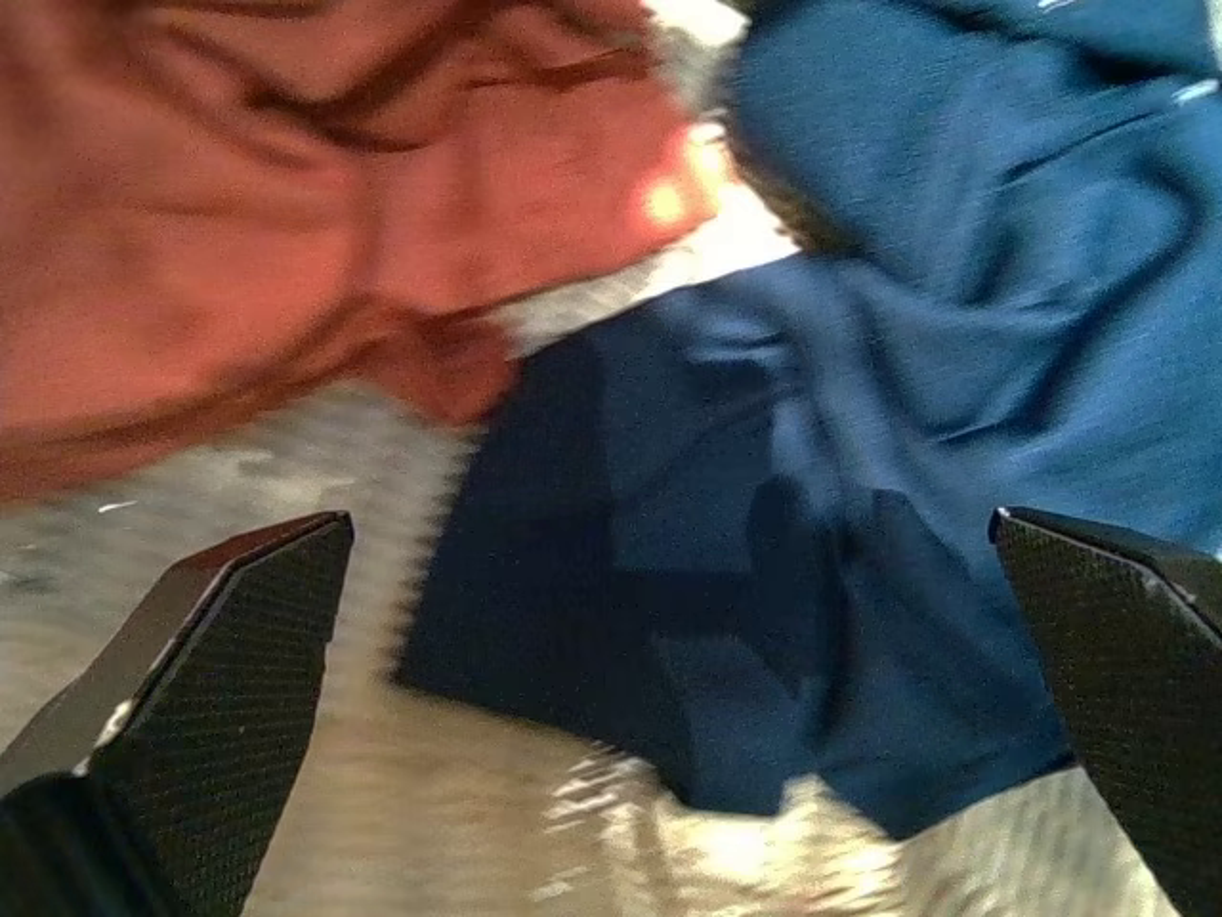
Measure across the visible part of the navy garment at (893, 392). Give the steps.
Real size ≈ 17.9 cm
Edges: (718, 806), (1044, 40)
Size in the image = √((1044 − 718)² + (806 − 40)²) = 832 px
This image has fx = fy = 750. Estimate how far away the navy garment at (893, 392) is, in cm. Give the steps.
Distance from the camera = focal length × real size ÷ size in the image = 750 × 17.9 ÷ 832 = 16.1 cm
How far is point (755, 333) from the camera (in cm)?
17.3
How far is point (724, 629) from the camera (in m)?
0.17
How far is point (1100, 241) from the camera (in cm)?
14.0
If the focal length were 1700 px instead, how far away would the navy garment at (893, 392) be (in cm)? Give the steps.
Distance from the camera = focal length × real size ÷ size in the image = 1700 × 17.9 ÷ 832 = 36.6 cm
